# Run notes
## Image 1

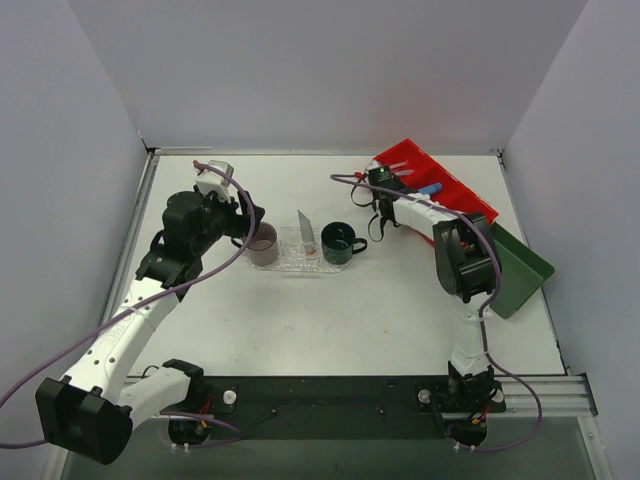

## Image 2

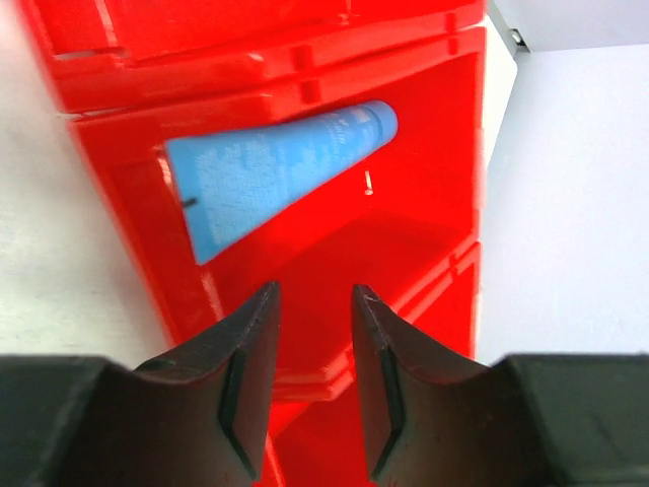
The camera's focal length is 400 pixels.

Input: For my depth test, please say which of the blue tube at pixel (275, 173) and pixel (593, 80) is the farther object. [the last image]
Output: Checking the blue tube at pixel (275, 173) against pixel (593, 80), the farther from the camera turns out to be pixel (593, 80).
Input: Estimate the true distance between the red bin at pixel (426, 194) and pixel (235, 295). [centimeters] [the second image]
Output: The red bin at pixel (426, 194) and pixel (235, 295) are 12.7 centimetres apart.
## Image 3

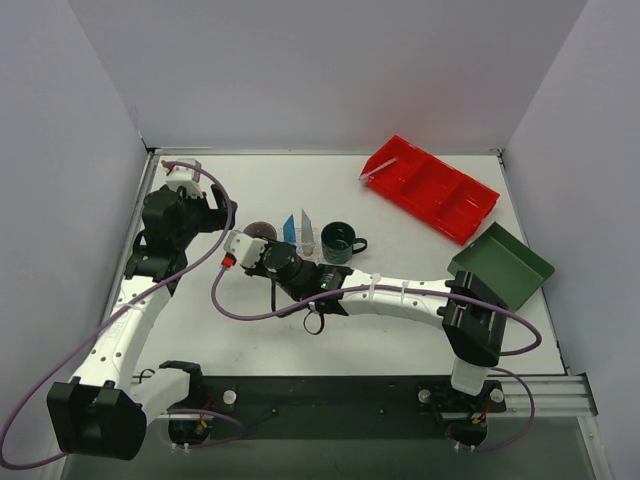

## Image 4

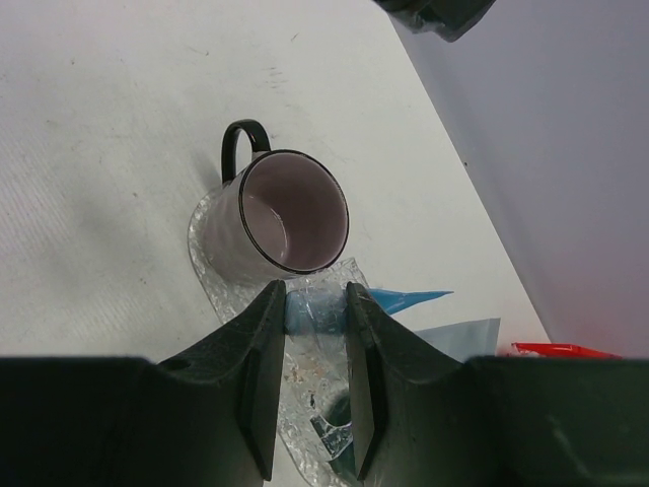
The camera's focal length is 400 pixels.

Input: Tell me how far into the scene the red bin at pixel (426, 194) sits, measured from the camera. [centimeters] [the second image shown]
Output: The red bin at pixel (426, 194) appears at a camera distance of 24.3 centimetres.
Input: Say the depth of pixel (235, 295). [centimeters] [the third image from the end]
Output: The distance from the camera to pixel (235, 295) comes out to 21.2 centimetres.
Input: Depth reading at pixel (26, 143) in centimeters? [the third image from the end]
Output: The depth of pixel (26, 143) is 13.7 centimetres.
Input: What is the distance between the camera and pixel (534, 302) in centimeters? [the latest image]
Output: Pixel (534, 302) is at a depth of 62.6 centimetres.
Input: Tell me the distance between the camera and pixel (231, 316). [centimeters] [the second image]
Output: Seen from the camera, pixel (231, 316) lies at a depth of 10.7 centimetres.
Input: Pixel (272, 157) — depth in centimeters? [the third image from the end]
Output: Pixel (272, 157) appears at a camera distance of 16.3 centimetres.
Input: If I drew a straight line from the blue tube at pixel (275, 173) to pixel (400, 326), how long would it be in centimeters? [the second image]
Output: The distance from the blue tube at pixel (275, 173) to pixel (400, 326) is 9.3 centimetres.
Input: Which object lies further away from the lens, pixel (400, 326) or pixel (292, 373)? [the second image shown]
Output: Between pixel (400, 326) and pixel (292, 373), the more distant from the lens is pixel (292, 373).
